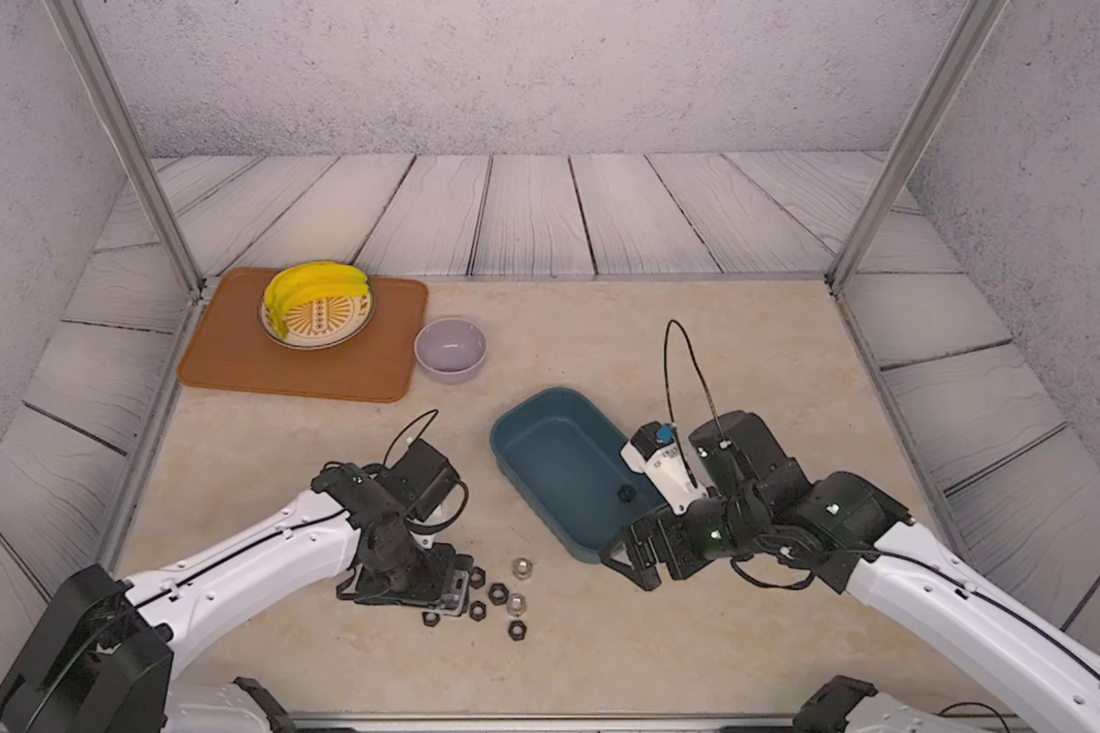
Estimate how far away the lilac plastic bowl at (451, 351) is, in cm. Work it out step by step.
Physical span ≈ 11.2 cm
Edge pixels: (451, 317), (451, 385)
Span in pixels = 385 − 317 = 68 px
Focal length ≈ 680 px
Depth = focal length × physical span ÷ span in pixels = 680 × 11.2 ÷ 68 = 112.0 cm
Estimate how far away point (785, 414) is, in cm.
104.7
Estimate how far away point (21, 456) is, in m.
0.81
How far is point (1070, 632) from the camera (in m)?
0.80
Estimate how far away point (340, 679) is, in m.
0.81
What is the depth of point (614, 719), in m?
0.78
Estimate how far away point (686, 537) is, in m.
0.66
